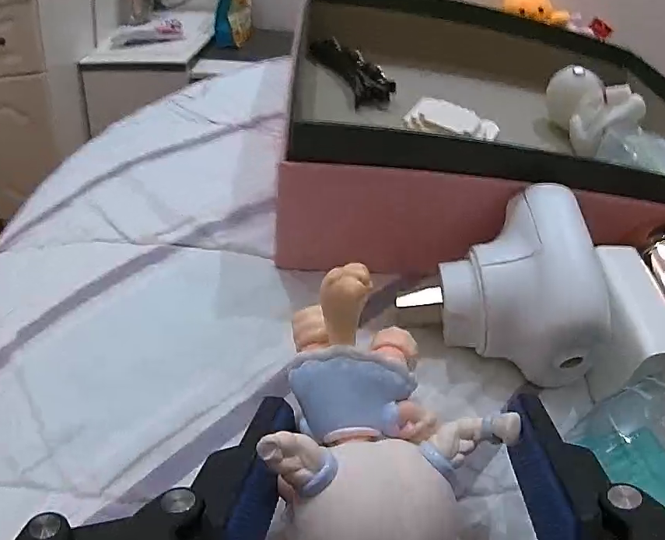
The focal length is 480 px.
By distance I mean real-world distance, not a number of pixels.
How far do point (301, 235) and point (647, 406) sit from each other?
0.137m

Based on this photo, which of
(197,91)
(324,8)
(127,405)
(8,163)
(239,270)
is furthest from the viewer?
(8,163)

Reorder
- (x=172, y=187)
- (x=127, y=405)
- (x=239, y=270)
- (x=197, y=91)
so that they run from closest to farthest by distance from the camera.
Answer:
(x=127, y=405) < (x=239, y=270) < (x=172, y=187) < (x=197, y=91)

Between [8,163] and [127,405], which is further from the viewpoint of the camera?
[8,163]

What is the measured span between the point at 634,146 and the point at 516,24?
163 mm

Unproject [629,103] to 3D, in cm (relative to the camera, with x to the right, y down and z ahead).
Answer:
(17.4, -10.3, 23.5)

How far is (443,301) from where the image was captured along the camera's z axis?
0.148 meters

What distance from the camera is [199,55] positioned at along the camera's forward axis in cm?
110.5

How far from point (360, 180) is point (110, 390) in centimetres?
10.2

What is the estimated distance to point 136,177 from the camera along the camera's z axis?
0.205 metres

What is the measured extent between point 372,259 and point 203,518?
0.119 m

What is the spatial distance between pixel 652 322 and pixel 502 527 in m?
0.082

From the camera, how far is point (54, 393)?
0.126m

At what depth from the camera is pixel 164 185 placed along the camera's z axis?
203 millimetres

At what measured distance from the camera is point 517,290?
13.5cm

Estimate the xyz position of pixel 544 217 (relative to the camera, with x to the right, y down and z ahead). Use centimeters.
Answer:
(6.7, -1.7, 14.2)

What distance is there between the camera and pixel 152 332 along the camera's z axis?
147mm

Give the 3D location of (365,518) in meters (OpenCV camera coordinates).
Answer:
(0.005, 0.050, 0.088)

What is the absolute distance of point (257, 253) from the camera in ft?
0.588

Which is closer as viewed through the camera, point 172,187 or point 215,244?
point 215,244

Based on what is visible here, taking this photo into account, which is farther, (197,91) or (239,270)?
(197,91)

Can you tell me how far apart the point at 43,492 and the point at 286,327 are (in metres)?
0.094

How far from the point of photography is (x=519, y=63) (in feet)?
1.127
